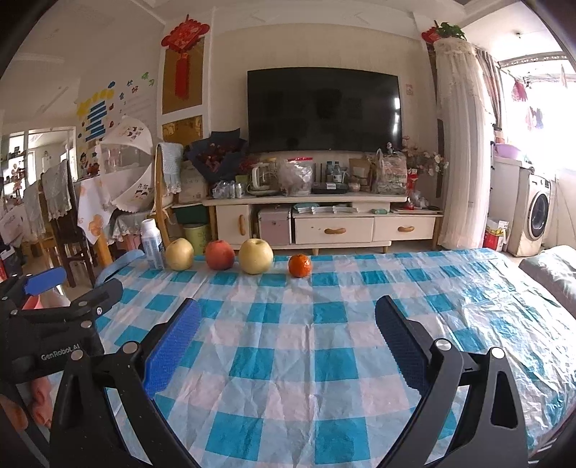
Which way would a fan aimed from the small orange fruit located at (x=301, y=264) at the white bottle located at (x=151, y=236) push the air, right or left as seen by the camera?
left
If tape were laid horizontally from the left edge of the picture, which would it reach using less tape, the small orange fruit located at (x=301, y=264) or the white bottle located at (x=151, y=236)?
the white bottle
